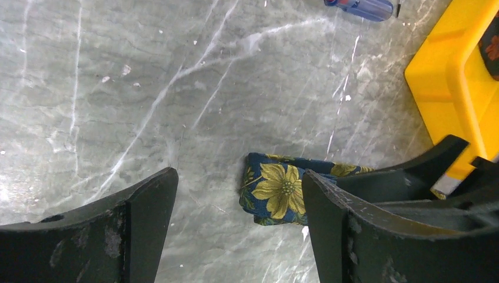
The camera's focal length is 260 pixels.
Question: What's the horizontal offset of the yellow tray near (x=454, y=88) from the tool tip in this view?
Answer: 21 cm to the right.

Question: I'd like the distance from the camera to the yellow tray near (x=454, y=88).
Answer: 26 cm.

